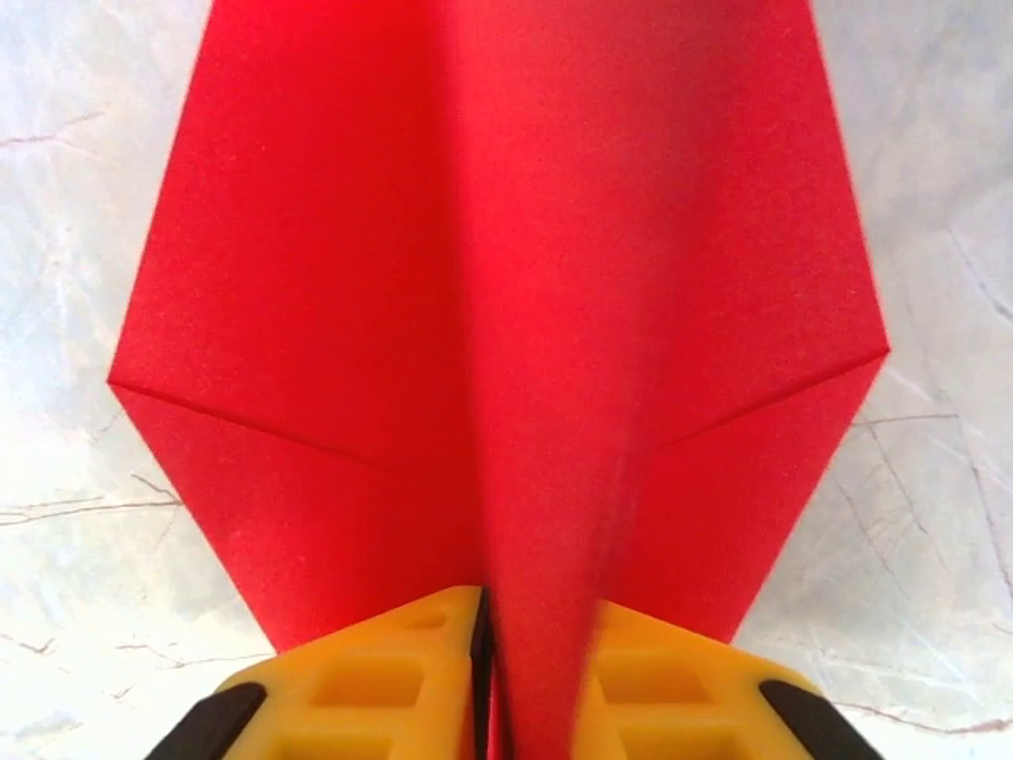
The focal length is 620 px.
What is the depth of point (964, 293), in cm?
7.7
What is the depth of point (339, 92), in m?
0.076
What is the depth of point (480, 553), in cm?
9.0
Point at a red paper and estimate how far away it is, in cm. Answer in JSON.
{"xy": [500, 276], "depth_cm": 7.9}
